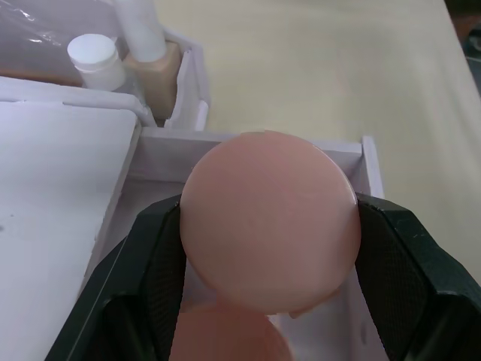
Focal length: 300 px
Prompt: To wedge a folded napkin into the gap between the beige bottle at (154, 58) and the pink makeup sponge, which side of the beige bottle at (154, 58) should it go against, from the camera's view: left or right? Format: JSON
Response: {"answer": "right"}

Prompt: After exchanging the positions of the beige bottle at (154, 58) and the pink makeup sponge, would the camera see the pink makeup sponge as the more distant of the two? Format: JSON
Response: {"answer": "yes"}

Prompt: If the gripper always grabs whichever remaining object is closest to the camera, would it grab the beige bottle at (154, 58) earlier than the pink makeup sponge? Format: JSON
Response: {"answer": "no"}

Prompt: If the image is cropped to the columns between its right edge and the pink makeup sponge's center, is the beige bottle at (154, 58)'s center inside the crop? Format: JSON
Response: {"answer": "no"}

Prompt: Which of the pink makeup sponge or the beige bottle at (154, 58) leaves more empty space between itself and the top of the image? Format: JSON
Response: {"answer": "the pink makeup sponge"}

